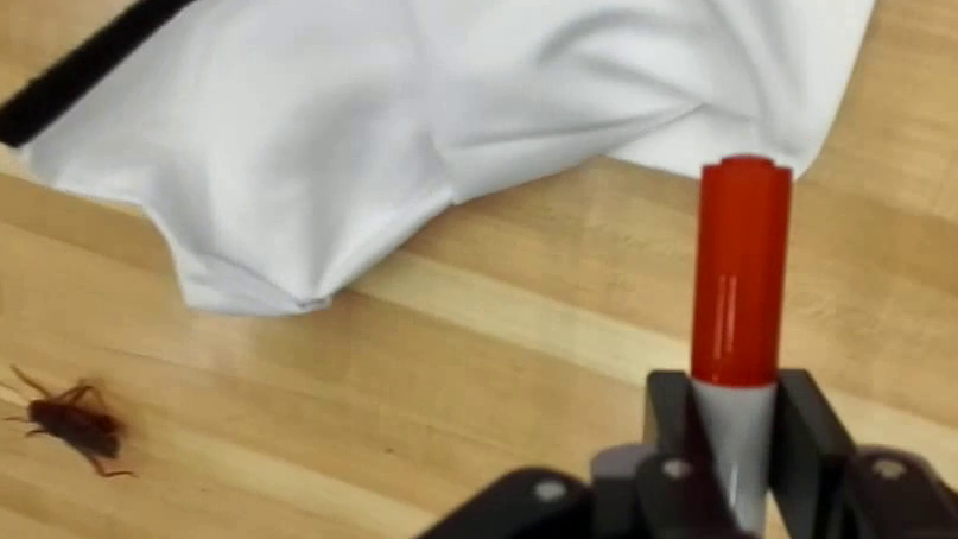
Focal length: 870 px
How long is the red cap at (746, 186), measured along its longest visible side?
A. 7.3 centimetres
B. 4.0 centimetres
B
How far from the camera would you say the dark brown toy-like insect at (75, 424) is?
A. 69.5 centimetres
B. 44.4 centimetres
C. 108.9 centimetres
B
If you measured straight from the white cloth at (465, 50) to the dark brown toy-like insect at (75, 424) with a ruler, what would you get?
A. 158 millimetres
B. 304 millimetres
B
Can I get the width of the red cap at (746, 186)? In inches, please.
0.6 inches
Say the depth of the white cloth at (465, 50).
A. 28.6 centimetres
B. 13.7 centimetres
A
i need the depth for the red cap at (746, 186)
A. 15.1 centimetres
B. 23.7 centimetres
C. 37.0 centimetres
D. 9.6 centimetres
A
